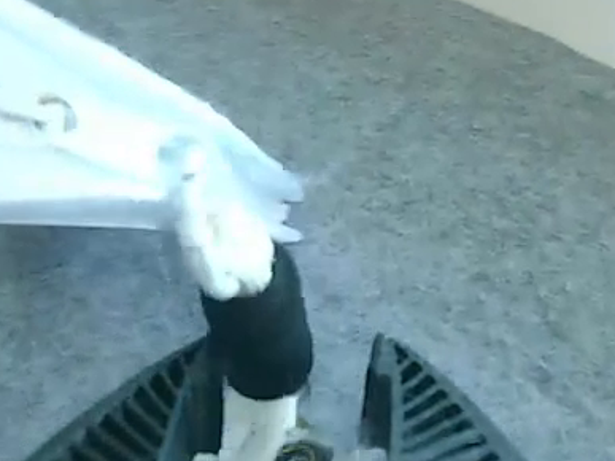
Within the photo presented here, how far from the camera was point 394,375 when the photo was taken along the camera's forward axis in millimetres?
119

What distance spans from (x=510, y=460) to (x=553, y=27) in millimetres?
401

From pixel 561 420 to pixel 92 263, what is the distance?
0.170m

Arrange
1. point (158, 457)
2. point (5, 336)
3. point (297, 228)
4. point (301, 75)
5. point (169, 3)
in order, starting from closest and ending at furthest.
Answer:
1. point (158, 457)
2. point (5, 336)
3. point (297, 228)
4. point (301, 75)
5. point (169, 3)

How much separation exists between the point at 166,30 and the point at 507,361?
27.9 centimetres

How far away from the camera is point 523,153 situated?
347mm

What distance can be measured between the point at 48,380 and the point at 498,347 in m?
0.150

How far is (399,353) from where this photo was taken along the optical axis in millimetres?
128

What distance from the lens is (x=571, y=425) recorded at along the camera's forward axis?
22.9 cm

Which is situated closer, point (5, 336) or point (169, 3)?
point (5, 336)

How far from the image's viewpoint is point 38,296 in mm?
250

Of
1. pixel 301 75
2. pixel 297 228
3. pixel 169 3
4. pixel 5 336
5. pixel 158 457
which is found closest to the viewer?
pixel 158 457

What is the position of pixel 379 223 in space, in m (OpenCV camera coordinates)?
(0.030, -0.003, 0.298)

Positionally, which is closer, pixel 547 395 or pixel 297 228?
pixel 547 395

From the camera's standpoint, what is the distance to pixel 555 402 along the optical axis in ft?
0.771

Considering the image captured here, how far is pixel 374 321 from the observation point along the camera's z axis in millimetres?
255

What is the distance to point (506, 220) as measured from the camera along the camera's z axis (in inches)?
12.04

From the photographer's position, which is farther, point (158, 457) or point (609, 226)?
point (609, 226)

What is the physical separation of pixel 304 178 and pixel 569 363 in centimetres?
13.2

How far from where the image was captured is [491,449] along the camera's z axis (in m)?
0.100

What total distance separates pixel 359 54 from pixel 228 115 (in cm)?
10.2

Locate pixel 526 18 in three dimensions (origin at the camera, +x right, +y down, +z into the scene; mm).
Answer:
(138, -133, 456)

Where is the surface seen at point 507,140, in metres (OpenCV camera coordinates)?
(0.098, -0.044, 0.355)
